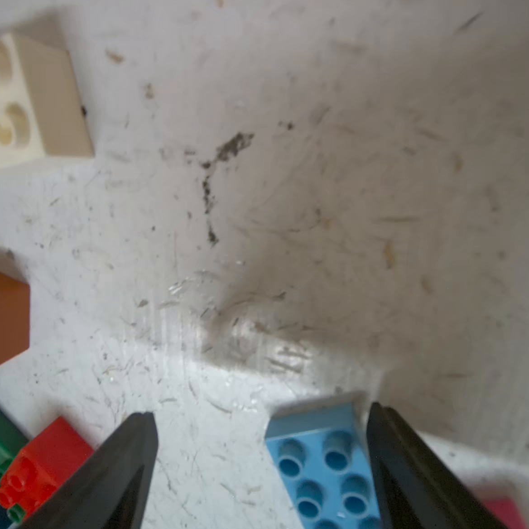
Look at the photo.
lateral delta fingertips to the long light-blue brick @ <328, 467>
Answer in a sentence.
The off-center distance of the long light-blue brick @ <328, 467> from the gripper centerline is 23 millimeters right.
From the wrist camera's point of view, how high or low is the long light-blue brick @ <328, 467> relative to the gripper's aim? Answer in a sentence.
Viewed through the wrist-mounted camera, the long light-blue brick @ <328, 467> is displaced vertically from the gripper's boresight by 12 millimeters down.
